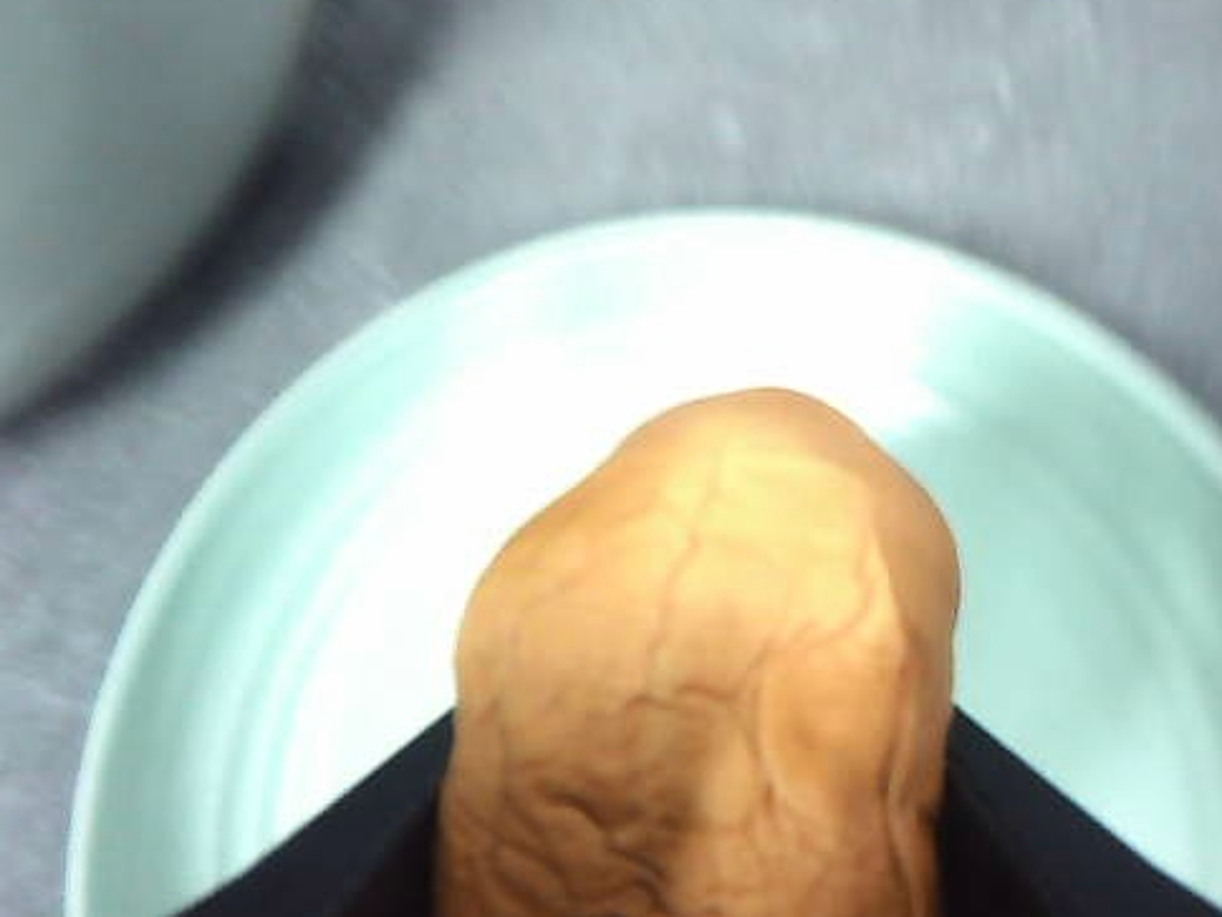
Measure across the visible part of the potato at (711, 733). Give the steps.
Actual span ≈ 4.1 cm
Edge pixels: (457, 726), (944, 741)
Apparent span = √((944 − 457)² + (741 − 726)²) = 487 px
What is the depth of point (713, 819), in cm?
8.5
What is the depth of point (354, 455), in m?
0.211
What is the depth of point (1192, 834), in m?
0.173
